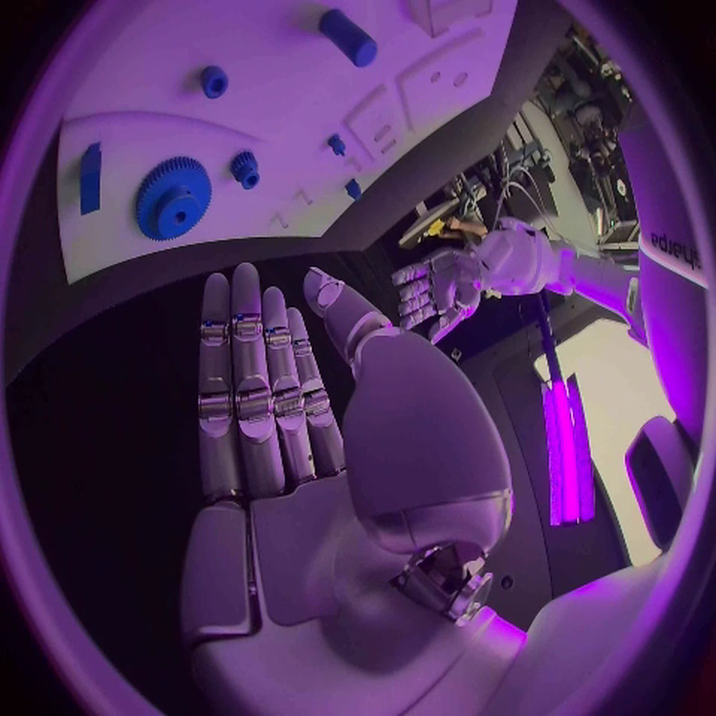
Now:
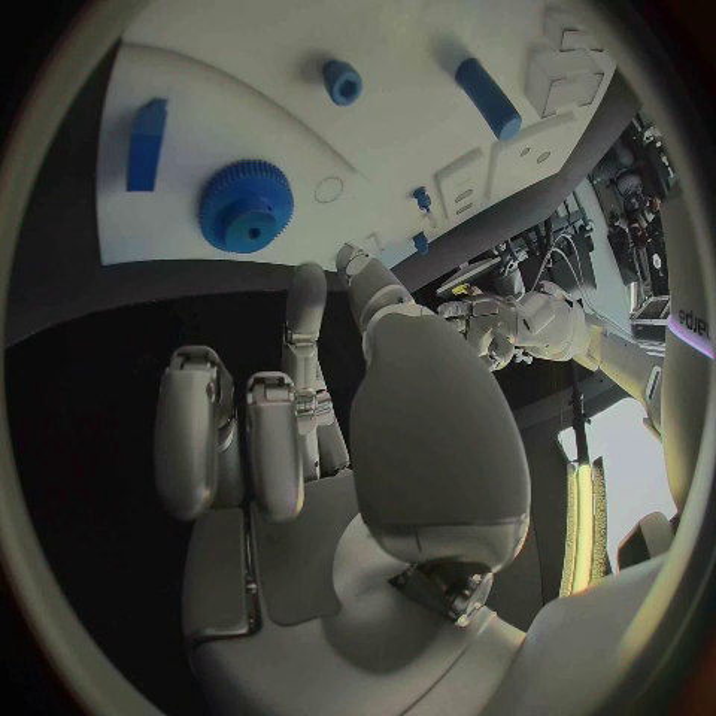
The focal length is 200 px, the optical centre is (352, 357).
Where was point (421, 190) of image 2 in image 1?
[334, 137]
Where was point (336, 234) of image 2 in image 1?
[263, 200]
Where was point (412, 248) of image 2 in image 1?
[347, 197]
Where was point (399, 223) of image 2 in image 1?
[322, 175]
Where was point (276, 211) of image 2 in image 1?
[195, 192]
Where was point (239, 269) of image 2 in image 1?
[183, 255]
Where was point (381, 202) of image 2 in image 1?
[296, 159]
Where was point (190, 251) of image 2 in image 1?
[135, 249]
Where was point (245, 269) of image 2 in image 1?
[188, 254]
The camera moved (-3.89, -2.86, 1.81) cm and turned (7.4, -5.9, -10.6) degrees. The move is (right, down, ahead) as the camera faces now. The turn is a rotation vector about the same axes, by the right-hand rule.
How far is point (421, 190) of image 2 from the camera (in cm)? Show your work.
Same point in image 1: (334, 137)
Lens distortion: too large to triangulate
Depth by eye ≈ 17.1 cm
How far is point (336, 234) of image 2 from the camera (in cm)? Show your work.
Same point in image 1: (263, 200)
Lens distortion: too large to triangulate
Depth by eye ≈ 19.9 cm
